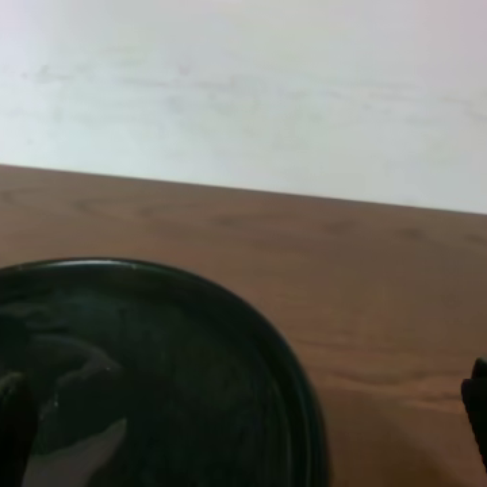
For the fingers to line up with the black tray at column 158, row 367, the hand should shift 59mm left.
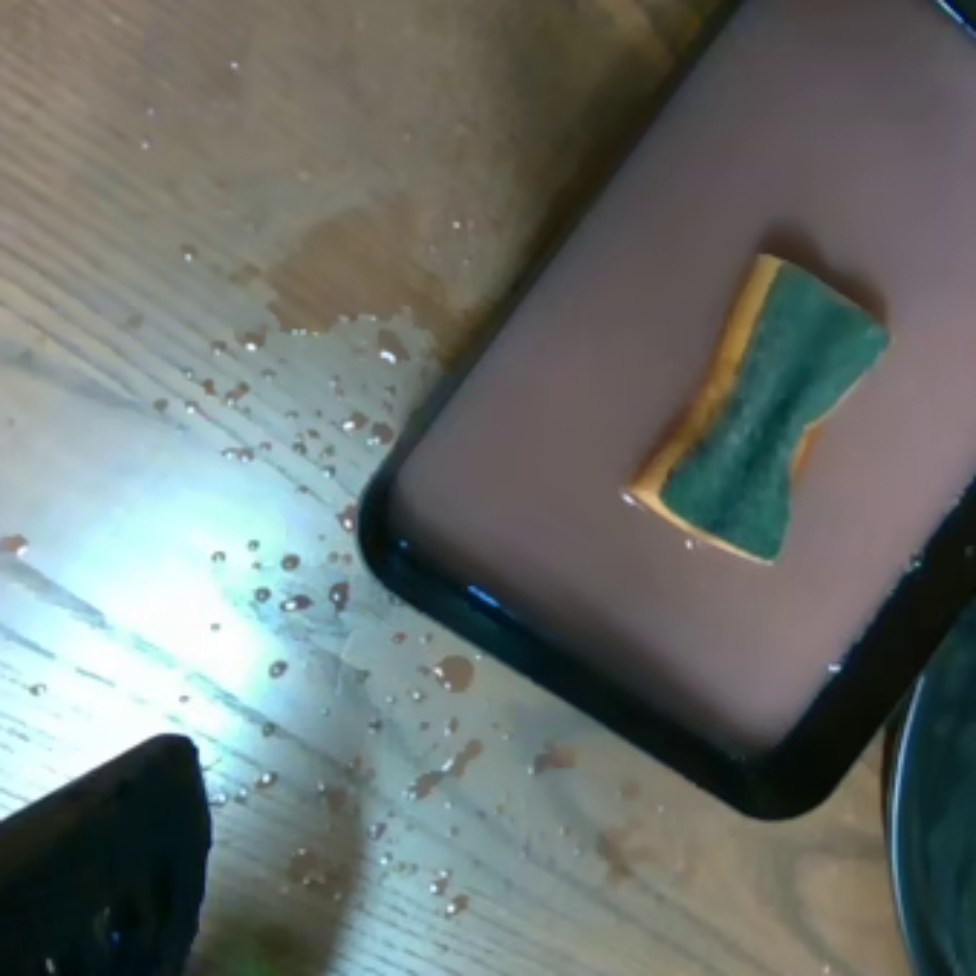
For the fingers to line up with the black tray at column 775, row 783, the hand should shift 62mm right.
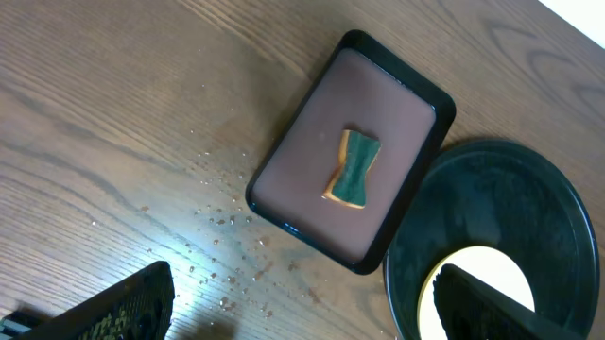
For the fingers to line up with the green-and-tan sponge at column 357, row 151, the hand should shift 69mm right.
